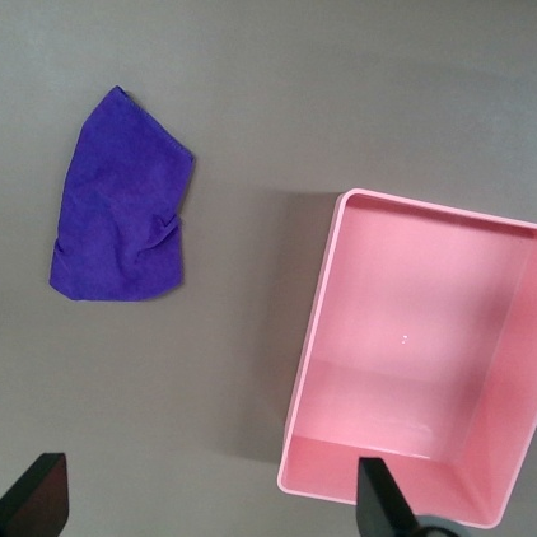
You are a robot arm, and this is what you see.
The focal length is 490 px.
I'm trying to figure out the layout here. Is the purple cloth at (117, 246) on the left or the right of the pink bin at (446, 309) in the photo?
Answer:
left
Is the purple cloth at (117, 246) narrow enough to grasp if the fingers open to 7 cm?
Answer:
No.
